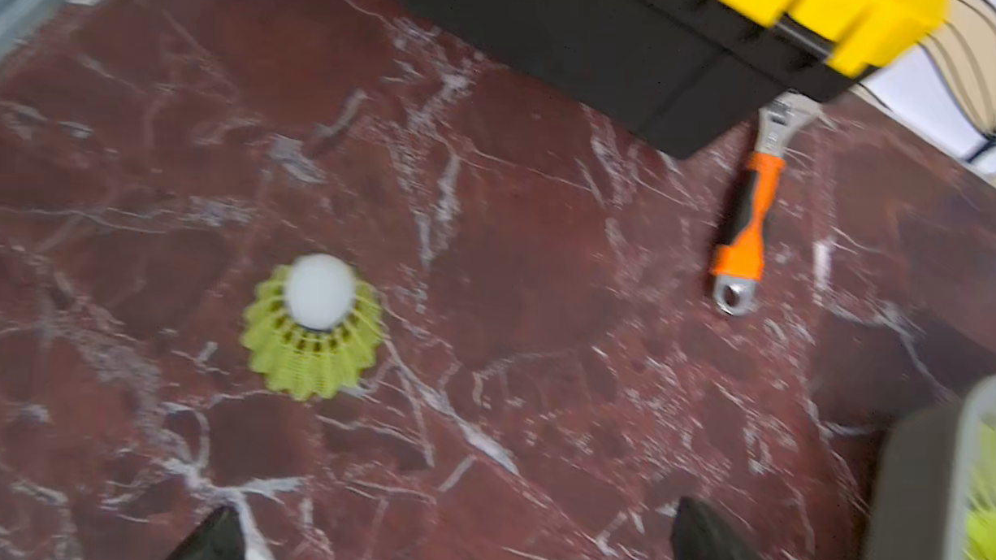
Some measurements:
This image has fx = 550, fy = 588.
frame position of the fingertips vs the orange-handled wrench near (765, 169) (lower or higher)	lower
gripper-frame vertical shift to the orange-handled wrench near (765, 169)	down by 5.1 centimetres
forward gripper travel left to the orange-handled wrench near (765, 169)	27.8 centimetres
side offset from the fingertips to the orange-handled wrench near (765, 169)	right by 20.6 centimetres
